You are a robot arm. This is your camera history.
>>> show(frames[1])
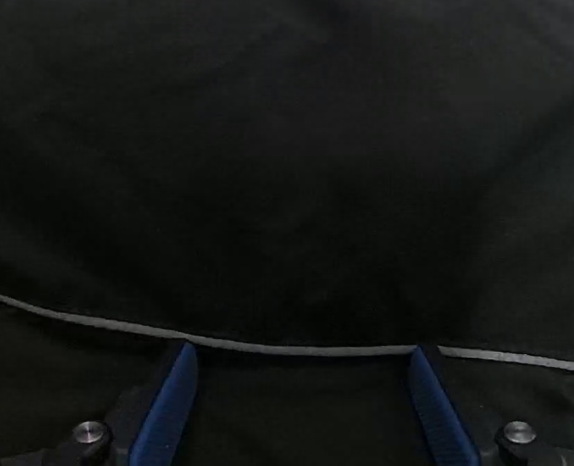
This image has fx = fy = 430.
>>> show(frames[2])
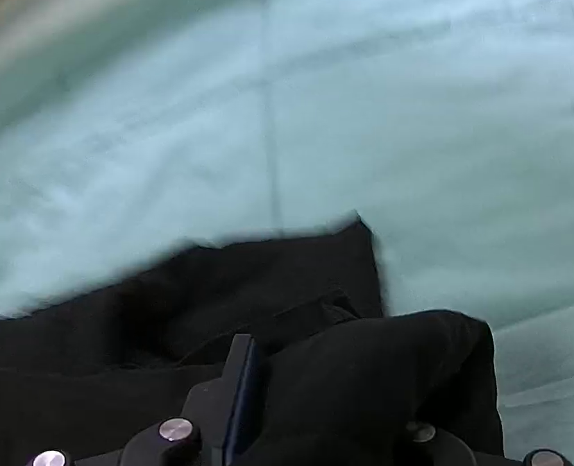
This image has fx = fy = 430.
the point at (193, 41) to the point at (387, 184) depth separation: 28.8 centimeters
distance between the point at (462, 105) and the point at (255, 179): 20.9 centimeters
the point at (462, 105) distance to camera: 36.4 centimeters
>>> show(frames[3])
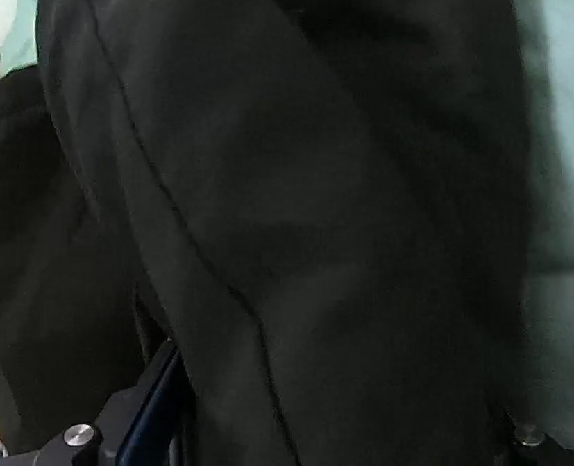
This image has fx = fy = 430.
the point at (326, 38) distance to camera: 10.9 centimeters
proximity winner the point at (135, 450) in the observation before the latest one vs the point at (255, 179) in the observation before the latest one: The point at (135, 450) in the observation before the latest one
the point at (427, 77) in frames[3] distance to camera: 9.1 centimeters
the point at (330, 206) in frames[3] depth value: 7.3 centimeters
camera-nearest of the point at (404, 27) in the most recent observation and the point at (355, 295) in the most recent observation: The point at (355, 295) in the most recent observation
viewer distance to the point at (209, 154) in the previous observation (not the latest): 45.7 centimeters
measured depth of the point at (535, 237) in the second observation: 25.8 centimeters
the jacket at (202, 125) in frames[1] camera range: 10.5 centimeters
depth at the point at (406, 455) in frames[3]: 6.4 centimeters
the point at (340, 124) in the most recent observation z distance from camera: 7.8 centimeters
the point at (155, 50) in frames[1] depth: 10.3 centimeters
